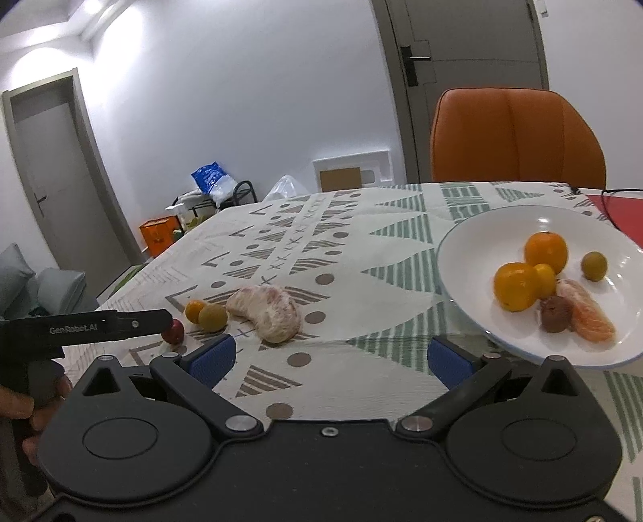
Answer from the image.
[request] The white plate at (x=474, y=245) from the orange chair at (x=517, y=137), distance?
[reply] 0.558 m
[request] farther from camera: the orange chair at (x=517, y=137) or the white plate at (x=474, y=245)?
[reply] the orange chair
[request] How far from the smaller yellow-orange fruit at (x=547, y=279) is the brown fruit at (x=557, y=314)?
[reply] 0.036 m
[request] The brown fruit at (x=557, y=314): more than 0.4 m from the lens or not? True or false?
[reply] false
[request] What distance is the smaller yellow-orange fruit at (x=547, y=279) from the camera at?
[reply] 0.187 m
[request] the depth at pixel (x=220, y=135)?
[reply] 1.799 m
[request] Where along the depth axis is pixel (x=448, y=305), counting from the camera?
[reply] 0.224 m
